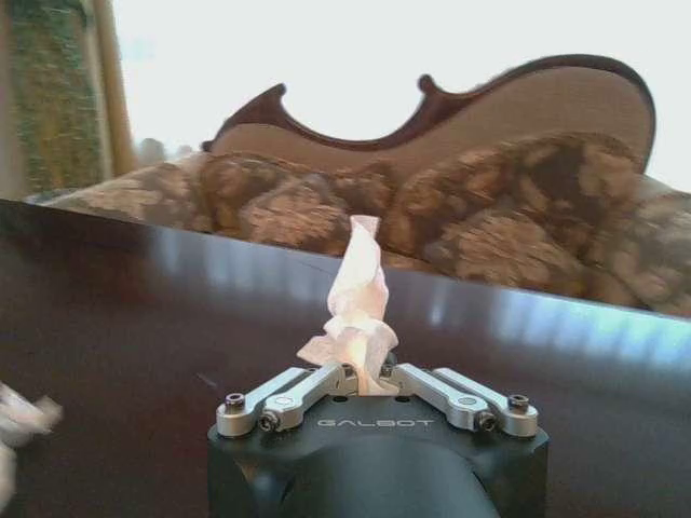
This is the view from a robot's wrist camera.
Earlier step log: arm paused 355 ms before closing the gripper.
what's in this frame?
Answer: A Galbot gripper holds a crumpled, twisted piece of thin white material over a dark glossy table, with an ornate sofa and patterned cushions behind it.
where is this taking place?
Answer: It looks like a living room or similar seating area.
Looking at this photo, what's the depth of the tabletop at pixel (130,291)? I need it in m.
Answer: 0.38 m
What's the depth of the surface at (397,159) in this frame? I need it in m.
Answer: 1.53 m
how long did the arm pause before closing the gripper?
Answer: It paused for 355 ms.
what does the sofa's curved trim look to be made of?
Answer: Dark polished wood
